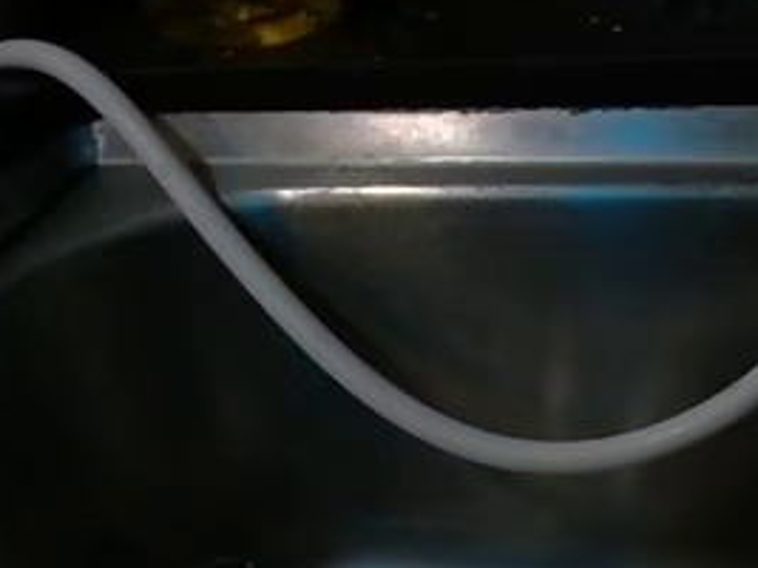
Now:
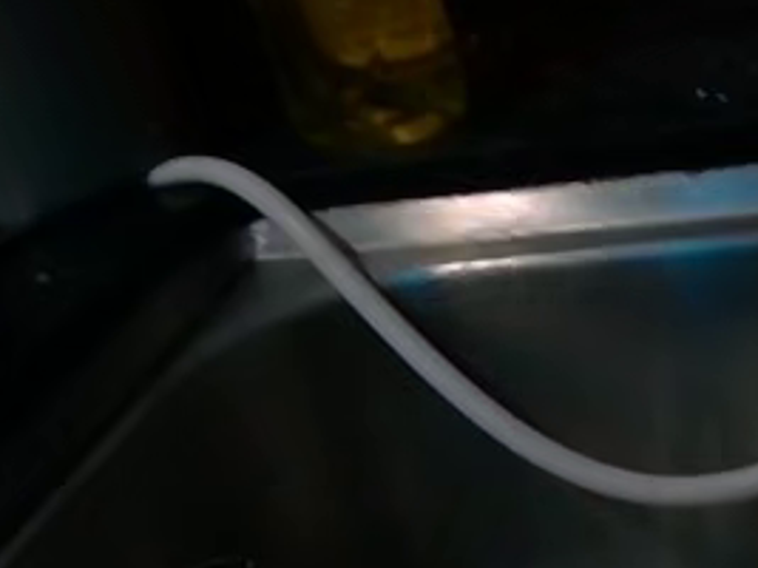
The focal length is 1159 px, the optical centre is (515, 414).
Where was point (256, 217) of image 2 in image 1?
[94, 116]
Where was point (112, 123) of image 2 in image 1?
out of view
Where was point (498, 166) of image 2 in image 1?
[367, 82]
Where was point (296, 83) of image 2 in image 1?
out of view
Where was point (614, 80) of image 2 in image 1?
out of view
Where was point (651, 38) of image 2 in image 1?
out of view
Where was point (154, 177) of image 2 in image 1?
out of view
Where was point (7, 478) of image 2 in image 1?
out of view
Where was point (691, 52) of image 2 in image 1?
out of view
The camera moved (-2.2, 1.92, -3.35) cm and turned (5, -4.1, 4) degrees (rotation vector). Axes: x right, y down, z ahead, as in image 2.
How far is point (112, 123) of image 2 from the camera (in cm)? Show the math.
In image 1: out of view, so can't triangulate
Estimated depth: about 47.3 cm
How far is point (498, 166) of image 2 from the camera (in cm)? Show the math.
In image 1: (367, 82)
Lens distortion: small
Corrected for the turn = (367, 82) rotated by (-5, 4.1, -4) degrees = (434, 199)
Shift in x = 434 - 498 = -64 px
Pixels from centre = 434 - 515 = -81 px
Depth = (focal length * move right - pixels from centre * move ahead) / shift = (1159 * (-2.2) - (-81) * (-3.35)) / (-64) = (-2549.8 - 271.35) / (-64) = -2821.15 / (-64) = 44.1 cm
